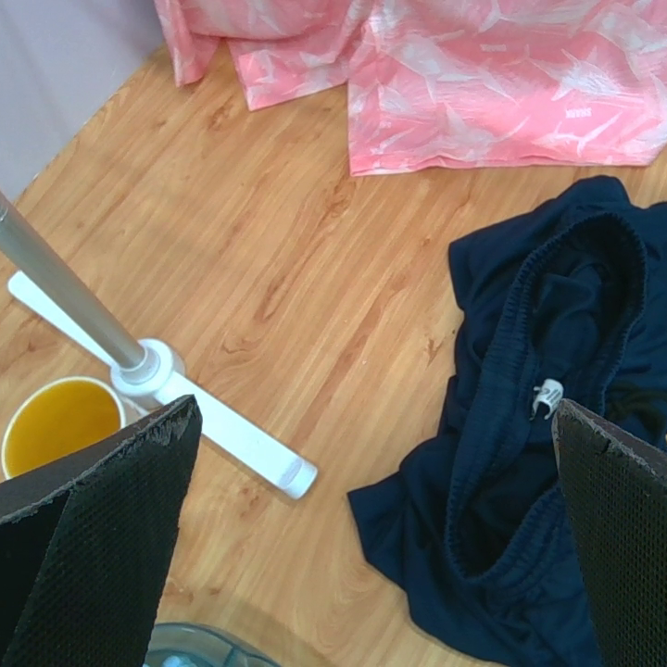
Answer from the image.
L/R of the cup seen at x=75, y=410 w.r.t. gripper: Left
